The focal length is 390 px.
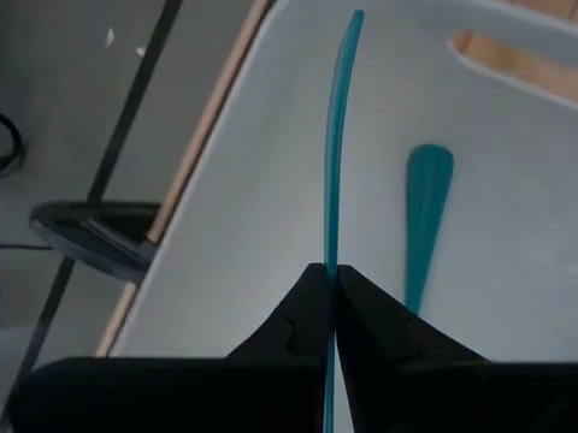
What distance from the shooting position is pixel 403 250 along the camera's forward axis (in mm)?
163

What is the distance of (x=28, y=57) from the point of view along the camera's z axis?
164.2cm

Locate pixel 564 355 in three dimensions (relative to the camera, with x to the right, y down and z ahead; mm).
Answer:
(101, 51, 138)

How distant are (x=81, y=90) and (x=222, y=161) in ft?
5.42

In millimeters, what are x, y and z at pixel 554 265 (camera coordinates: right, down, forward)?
(98, 18, 140)

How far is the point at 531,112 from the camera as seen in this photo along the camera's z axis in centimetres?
14.4

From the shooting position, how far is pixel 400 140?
0.17m

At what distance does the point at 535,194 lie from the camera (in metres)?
0.14

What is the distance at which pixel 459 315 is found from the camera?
0.15 metres

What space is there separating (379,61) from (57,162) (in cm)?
169.0

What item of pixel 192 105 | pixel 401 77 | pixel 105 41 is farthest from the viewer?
pixel 105 41

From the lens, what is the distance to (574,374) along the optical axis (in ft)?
0.11

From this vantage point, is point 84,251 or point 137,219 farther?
point 137,219

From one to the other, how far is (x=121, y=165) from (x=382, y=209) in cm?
140.4

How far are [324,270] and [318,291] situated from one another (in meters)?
0.02

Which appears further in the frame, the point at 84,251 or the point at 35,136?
the point at 35,136

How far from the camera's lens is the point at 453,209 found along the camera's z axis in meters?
0.15

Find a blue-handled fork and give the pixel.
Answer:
(337,144)
